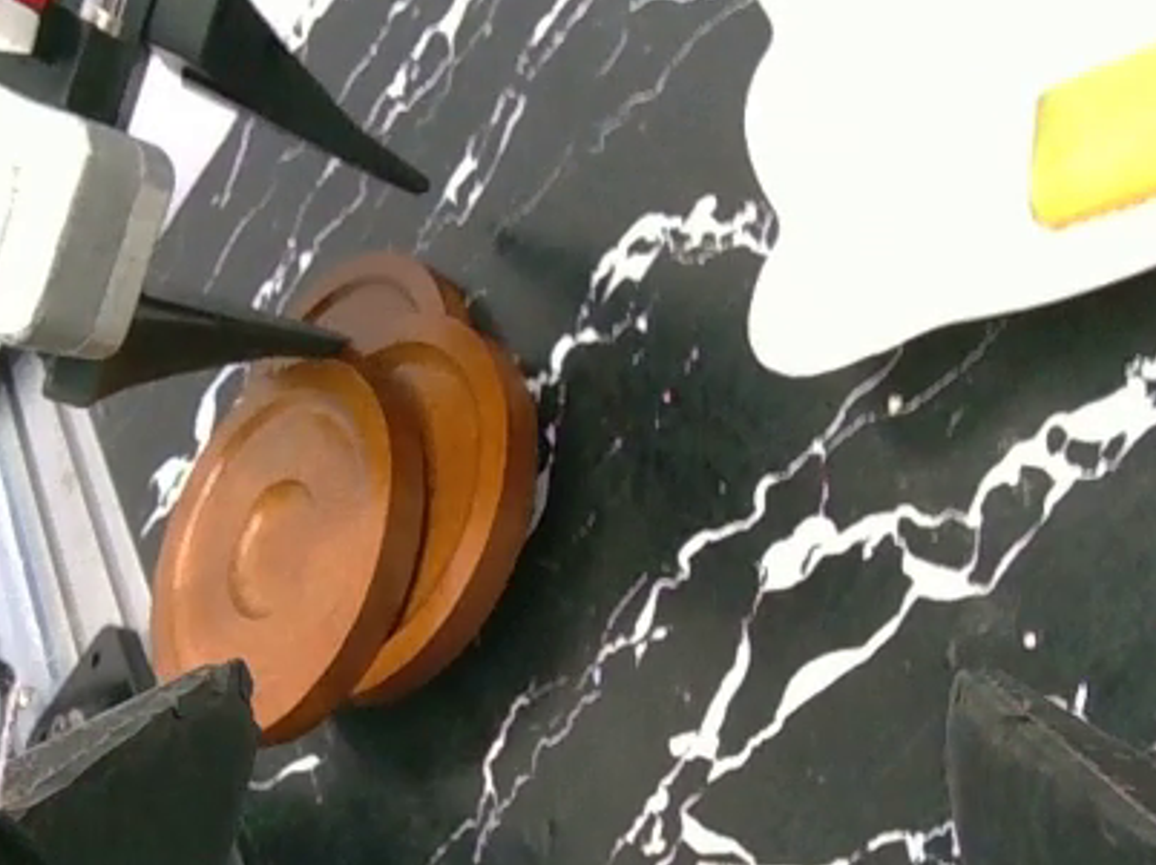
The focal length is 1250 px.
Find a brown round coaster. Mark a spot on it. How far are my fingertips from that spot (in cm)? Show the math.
Where the fingertips would meet: at (589, 698), depth ≈ 14.9 cm
Brown round coaster: at (435, 363), depth ≈ 33.4 cm
Forward = object depth − fingertip depth = 33.4 − 14.9 = 18.5 cm
Right of the fingertips ≈ -5.1 cm
Down from the fingertips ≈ -6.8 cm
Distance = √(forward² + right² + down²) = √(18.5² + (-5.1)² + (-6.8)²) = 20.4 cm
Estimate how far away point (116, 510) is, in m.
0.490
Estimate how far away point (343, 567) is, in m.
0.317
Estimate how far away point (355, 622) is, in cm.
30.6
